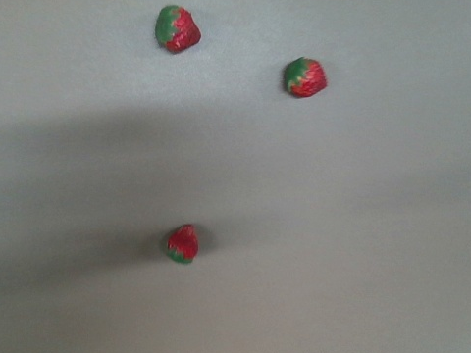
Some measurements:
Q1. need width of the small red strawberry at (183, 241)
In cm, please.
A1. 2.8 cm.

